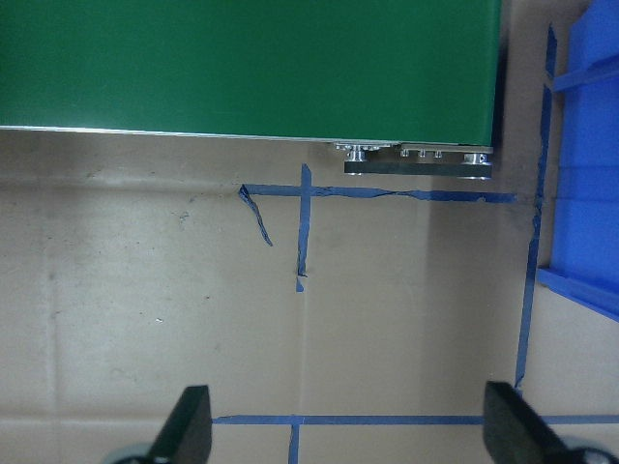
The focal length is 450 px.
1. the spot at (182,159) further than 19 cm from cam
Yes
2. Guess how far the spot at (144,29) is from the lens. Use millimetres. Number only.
350
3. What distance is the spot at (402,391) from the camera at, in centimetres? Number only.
47.6
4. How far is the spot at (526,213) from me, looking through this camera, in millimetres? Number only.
460
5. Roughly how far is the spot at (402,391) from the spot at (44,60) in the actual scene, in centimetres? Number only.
44.9
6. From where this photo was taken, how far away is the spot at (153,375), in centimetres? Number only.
45.9
